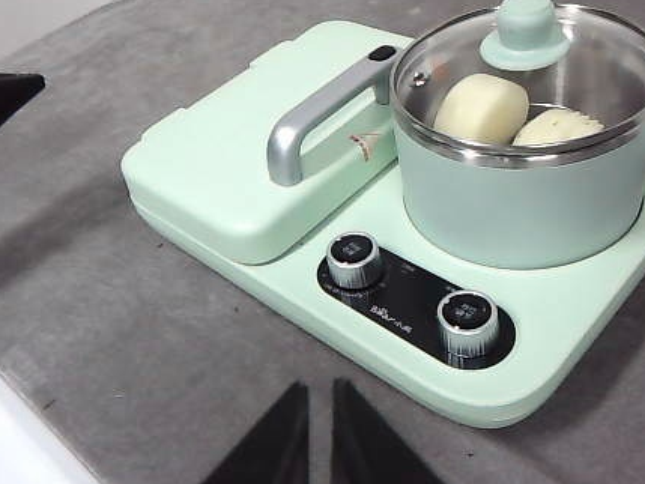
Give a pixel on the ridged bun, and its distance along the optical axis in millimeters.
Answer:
[558, 125], 396 millimeters

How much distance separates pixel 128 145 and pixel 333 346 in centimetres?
37.1

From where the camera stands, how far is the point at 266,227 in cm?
44.2

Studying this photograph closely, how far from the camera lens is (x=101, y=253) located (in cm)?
57.6

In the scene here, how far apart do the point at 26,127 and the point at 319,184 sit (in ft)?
1.466

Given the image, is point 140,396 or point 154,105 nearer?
point 140,396

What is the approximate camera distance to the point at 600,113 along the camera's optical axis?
0.417 metres

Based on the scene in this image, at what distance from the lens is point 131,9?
934 mm

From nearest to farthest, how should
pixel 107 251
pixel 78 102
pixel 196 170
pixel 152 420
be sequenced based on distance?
pixel 152 420
pixel 196 170
pixel 107 251
pixel 78 102

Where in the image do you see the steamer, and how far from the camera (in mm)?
(531, 191), 369 mm

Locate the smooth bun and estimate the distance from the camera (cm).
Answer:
[483, 107], 43.0 cm

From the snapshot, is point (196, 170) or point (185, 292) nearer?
point (196, 170)

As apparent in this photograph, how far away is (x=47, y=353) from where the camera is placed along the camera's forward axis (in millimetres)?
503

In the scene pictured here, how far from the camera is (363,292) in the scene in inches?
16.45

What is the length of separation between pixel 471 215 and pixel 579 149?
2.82 inches

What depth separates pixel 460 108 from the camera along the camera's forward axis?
431 millimetres

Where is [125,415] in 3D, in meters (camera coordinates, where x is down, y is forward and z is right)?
(0.116, 0.452, -0.131)

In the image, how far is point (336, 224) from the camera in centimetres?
47.1

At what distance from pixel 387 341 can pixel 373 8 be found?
1.781 ft

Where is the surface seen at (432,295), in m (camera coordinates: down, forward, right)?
(0.032, 0.407, 0.066)
